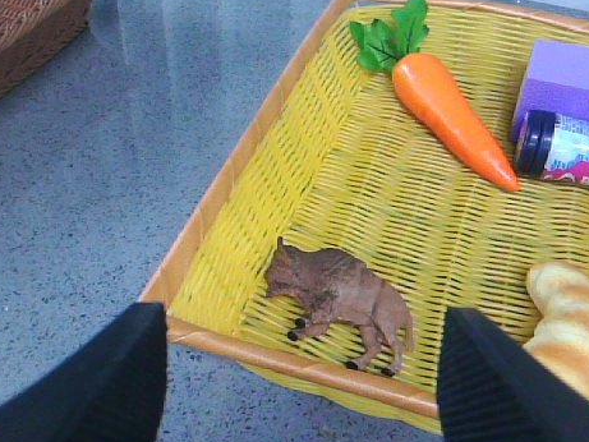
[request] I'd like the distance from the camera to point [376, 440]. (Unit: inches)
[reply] Approx. 12.8 inches.
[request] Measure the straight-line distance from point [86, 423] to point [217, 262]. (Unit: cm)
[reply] Approx. 25.7 centimeters.
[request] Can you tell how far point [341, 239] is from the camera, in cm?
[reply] Approx. 40.9 centimeters.
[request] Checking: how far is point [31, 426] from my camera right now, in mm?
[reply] Approx. 74 millimeters.
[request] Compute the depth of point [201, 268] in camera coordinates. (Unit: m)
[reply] Approx. 0.320 meters.
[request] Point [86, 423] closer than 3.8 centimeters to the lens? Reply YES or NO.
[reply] NO.
